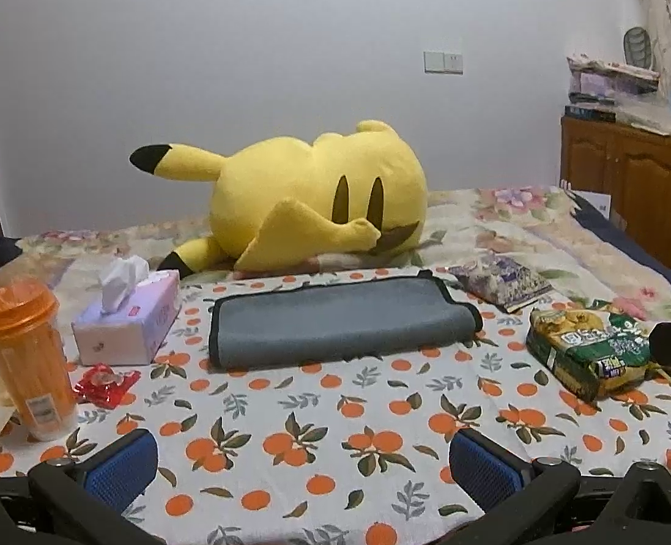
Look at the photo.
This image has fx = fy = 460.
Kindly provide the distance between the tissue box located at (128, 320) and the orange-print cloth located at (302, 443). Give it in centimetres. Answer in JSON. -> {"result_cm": 23.7}
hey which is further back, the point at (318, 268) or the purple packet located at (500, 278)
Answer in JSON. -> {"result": "point at (318, 268)"}
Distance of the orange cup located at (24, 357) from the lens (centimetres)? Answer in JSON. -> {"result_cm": 30.8}
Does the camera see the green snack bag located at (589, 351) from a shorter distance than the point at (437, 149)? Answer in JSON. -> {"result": true}
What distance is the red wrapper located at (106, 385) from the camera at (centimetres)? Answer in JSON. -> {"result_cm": 40.7}
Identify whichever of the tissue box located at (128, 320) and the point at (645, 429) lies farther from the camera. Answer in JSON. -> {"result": "tissue box located at (128, 320)"}
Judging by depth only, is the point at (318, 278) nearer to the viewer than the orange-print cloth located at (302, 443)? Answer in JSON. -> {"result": false}
